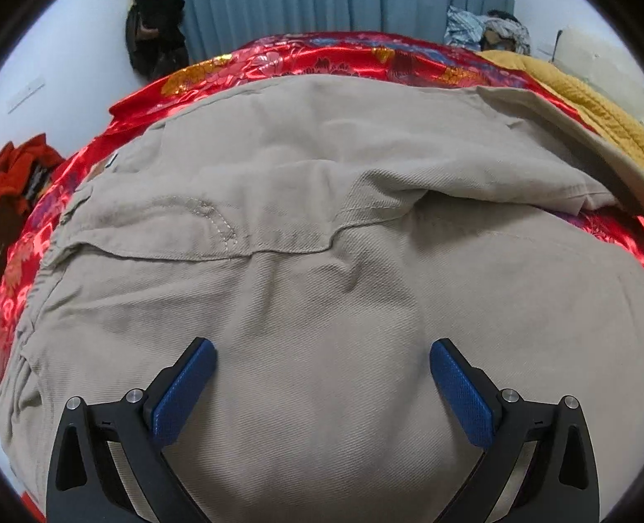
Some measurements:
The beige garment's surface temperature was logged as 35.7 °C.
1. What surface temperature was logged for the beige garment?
35.7 °C
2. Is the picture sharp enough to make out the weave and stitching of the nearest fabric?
Yes, the weave and stitching can be seen clearly.
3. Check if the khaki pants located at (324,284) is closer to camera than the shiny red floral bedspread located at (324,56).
Yes
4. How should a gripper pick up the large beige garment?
Pinch a raised fold and lift slowly
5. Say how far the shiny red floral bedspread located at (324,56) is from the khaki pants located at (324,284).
About 12.8 inches
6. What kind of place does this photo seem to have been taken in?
It looks like an indoor room with a bed or similar surface covered in fabric.
